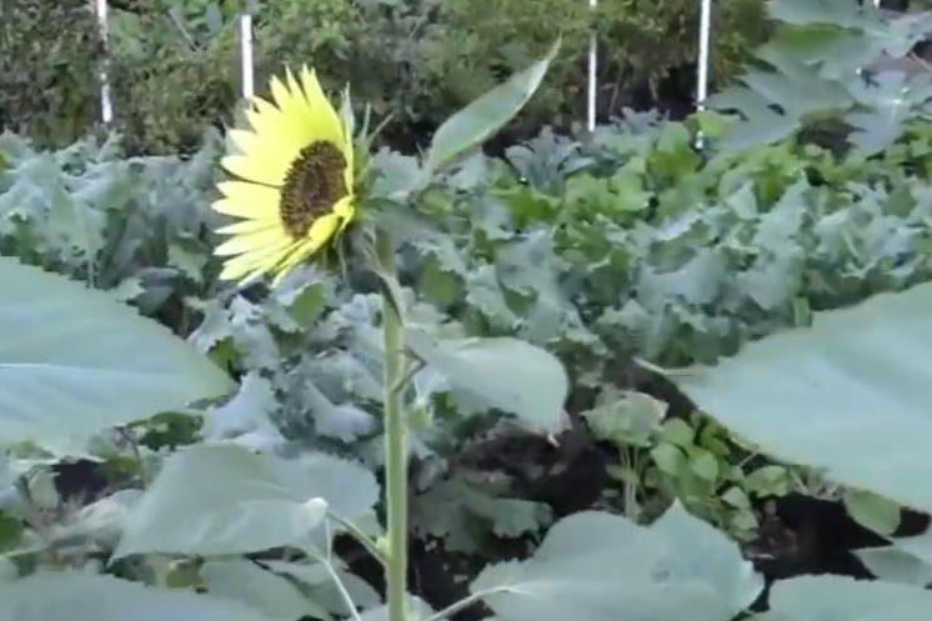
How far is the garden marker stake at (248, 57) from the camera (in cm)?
203.5
